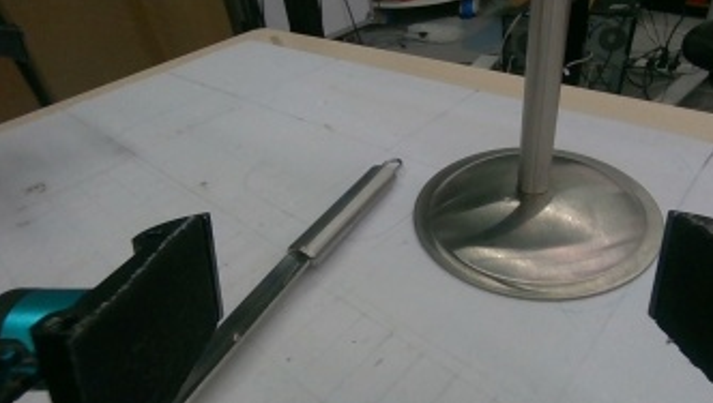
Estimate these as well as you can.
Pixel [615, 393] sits 18.6 cm from the camera.
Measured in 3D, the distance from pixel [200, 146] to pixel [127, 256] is 14.2 cm.
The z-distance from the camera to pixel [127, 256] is 31.6 cm.
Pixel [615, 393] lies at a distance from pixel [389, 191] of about 18.5 cm.
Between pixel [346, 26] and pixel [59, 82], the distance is 143.1 cm.
